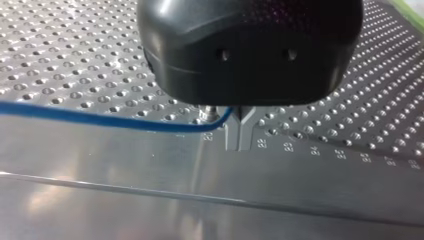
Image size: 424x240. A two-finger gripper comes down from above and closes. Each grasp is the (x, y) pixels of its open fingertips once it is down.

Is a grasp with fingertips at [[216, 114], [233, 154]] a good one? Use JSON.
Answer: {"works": false, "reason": "slips"}

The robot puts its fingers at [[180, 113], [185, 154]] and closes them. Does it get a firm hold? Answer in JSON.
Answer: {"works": true}

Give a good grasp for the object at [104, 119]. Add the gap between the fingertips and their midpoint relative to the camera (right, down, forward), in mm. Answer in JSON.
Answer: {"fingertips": [[111, 145], [119, 106]], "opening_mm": 40, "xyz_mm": [-67, -3, 205]}

